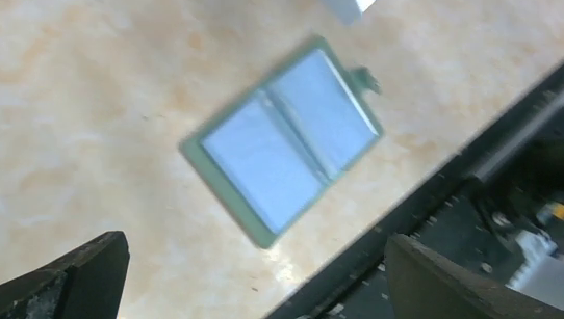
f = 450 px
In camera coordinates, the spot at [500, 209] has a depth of 0.466 m.
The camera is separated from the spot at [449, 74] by 0.467 m.
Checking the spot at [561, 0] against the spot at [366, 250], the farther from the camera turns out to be the spot at [561, 0].
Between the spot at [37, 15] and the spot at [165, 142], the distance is 0.119 m.
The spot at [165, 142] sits 0.325 m from the camera.
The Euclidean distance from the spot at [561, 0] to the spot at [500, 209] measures 0.284 m.
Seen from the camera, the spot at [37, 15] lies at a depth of 0.295 m.
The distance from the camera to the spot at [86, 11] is 0.310 m.
